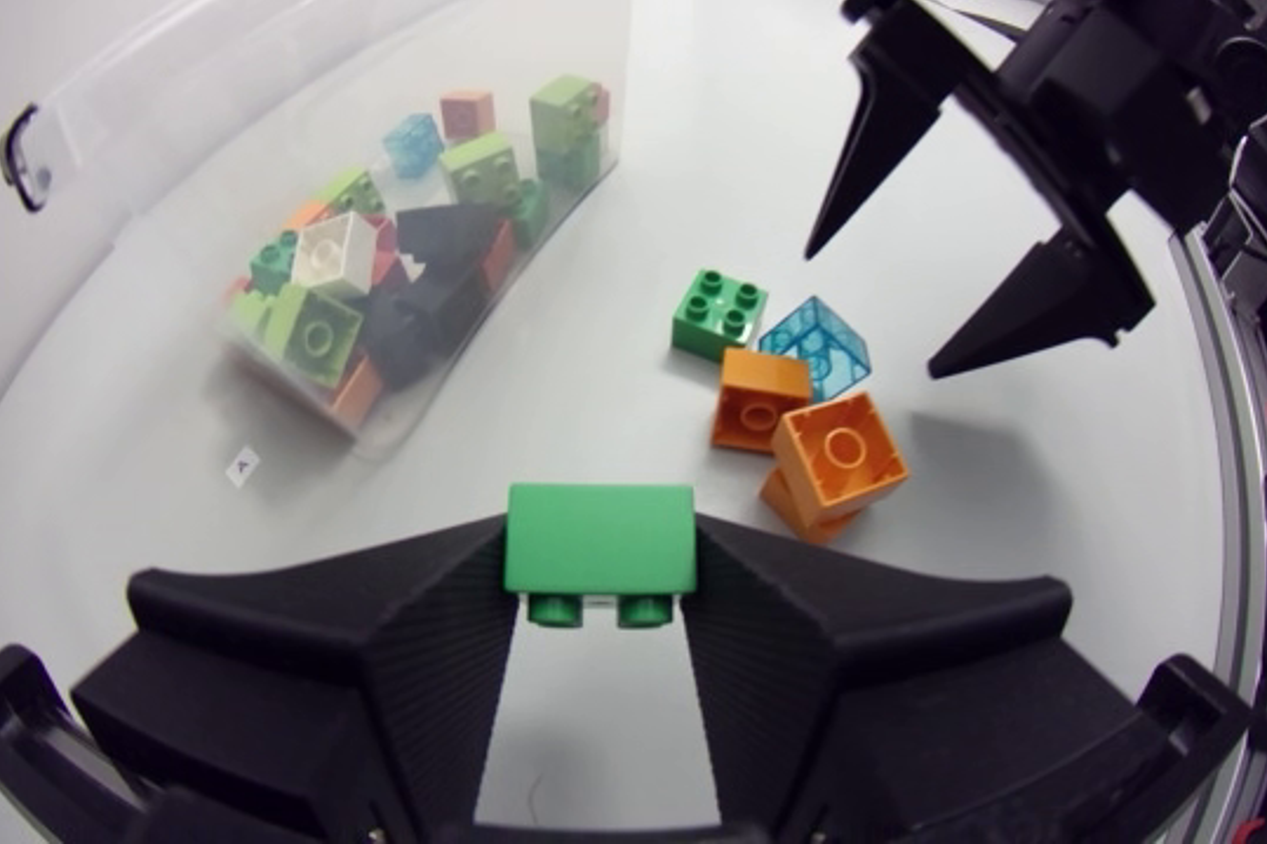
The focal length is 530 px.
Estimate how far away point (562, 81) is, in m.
0.205
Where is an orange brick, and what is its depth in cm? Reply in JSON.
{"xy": [765, 382], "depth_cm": 17.2}
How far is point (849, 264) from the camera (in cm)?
24.5
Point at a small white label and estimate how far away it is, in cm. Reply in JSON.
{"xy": [247, 459], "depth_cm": 20.8}
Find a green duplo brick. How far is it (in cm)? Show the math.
Position in the image: (598, 537)
Endpoints: (506, 556), (694, 556)
Apparent size = 694 - 506 = 188 px
Real size ≈ 3.0 cm
Depth = focal length × real size / apparent size = 530 × 3.0 / 188 = 8.5 cm
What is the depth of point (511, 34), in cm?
15.7
